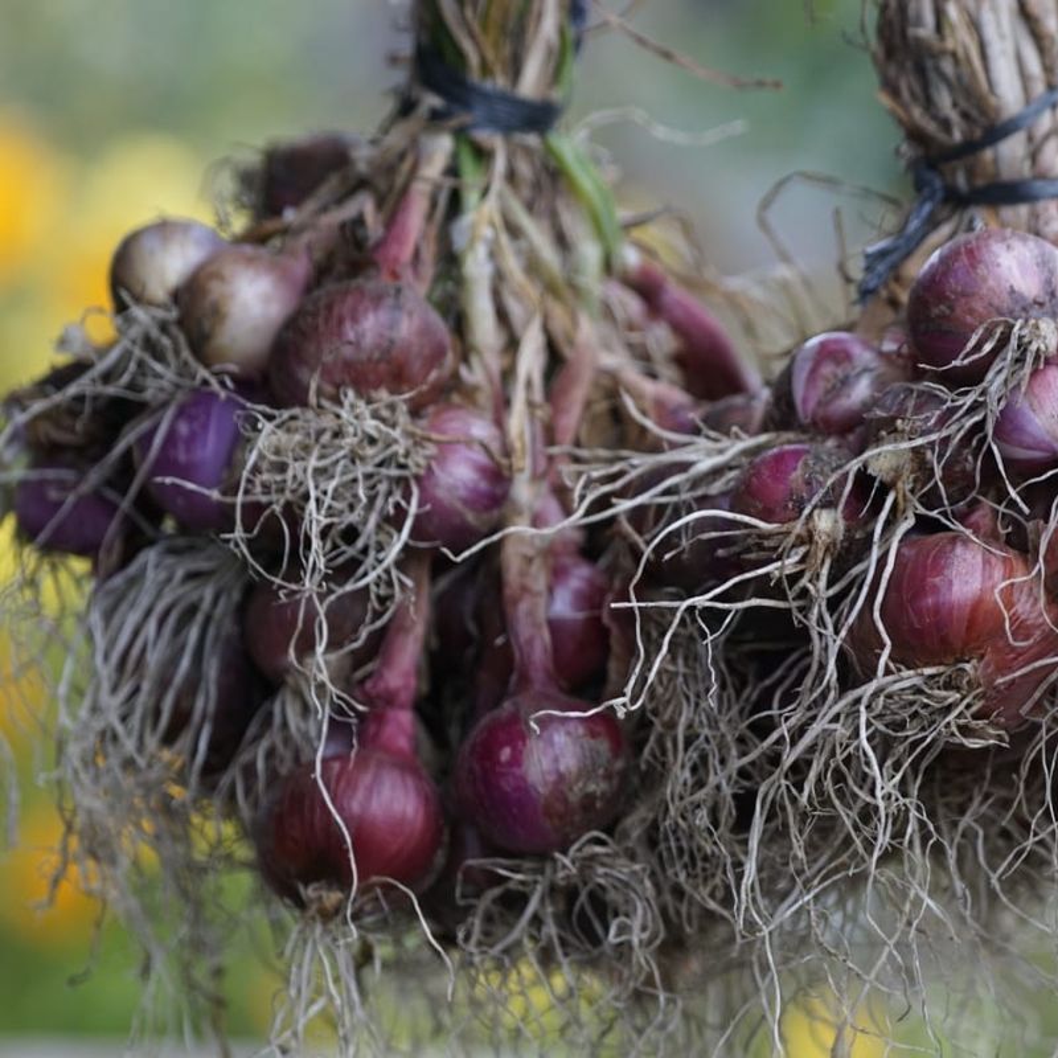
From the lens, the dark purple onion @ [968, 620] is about 502 millimetres away.
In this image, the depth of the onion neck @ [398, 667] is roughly 587 millimetres.
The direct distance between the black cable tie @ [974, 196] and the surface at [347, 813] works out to 217 millimetres.
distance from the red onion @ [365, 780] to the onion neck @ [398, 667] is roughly 37 millimetres
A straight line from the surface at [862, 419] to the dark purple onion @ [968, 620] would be 62 millimetres long.
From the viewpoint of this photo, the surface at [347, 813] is 555 millimetres away.
